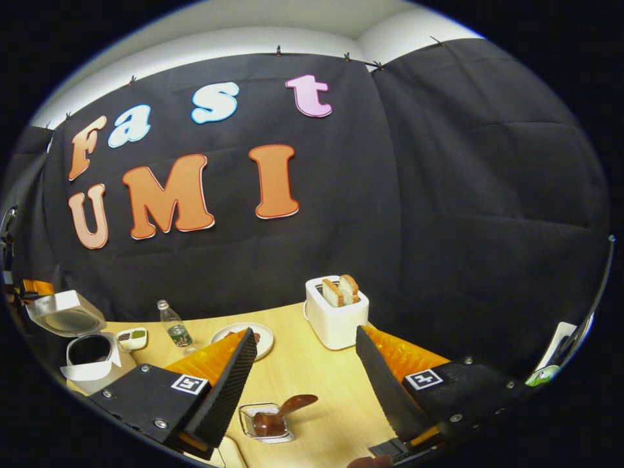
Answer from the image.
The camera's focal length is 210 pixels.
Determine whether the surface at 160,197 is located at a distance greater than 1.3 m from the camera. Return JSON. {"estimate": false}
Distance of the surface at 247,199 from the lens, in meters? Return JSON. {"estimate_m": 0.709}
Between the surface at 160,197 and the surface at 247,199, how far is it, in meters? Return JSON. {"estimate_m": 0.330}
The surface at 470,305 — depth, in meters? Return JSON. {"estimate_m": 0.560}
